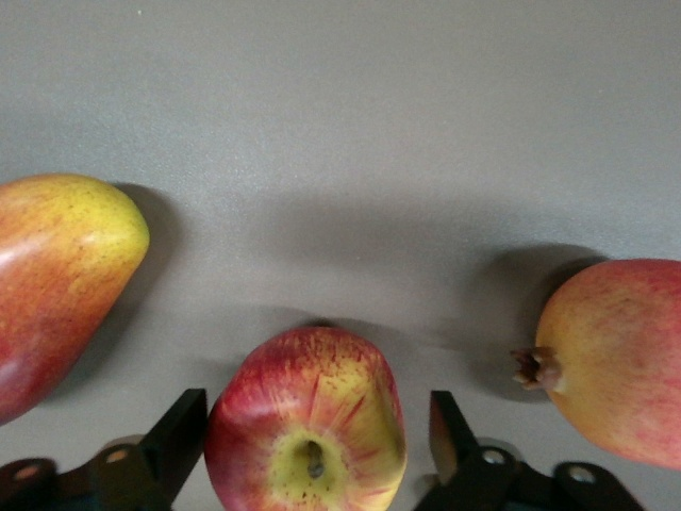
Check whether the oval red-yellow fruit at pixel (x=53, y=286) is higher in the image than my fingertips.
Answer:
yes
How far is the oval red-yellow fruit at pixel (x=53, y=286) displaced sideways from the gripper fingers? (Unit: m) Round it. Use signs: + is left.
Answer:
+0.09
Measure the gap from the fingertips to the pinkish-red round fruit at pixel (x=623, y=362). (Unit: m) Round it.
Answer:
0.11
